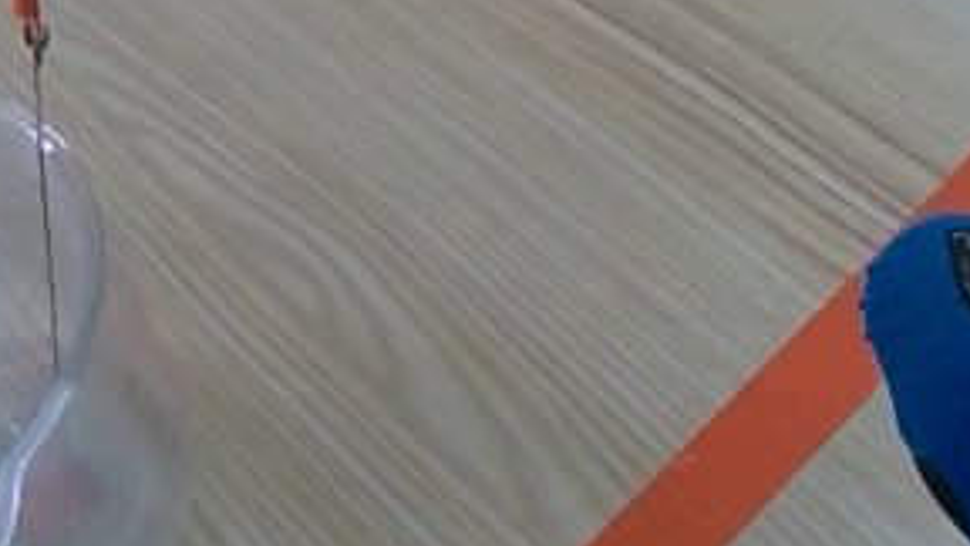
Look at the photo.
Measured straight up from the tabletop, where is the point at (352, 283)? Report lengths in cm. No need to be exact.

0cm.

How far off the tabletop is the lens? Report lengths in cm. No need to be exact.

27cm.

